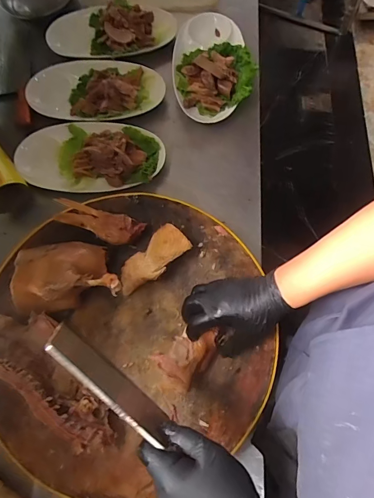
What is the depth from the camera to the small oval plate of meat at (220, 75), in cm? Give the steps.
Opposite edges: (214, 12), (214, 123)
Physical size parallel to the image plane ≈ 25.2 cm
Apparent size = 123 - 12 = 111 px
Focal length ≈ 360 px
Depth = focal length * physical size / apparent size = 360 * 25.2 / 111 = 81.7 cm
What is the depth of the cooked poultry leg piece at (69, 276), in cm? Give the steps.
Opposite edges: (10, 293), (116, 275)
Physical size parallel to the image plane ≈ 16.6 cm
Apparent size = sqrt((116 - 10)^2 + (293 - 275)^2) = 108 px
Depth = focal length * physical size / apparent size = 360 * 16.6 / 108 = 55.3 cm
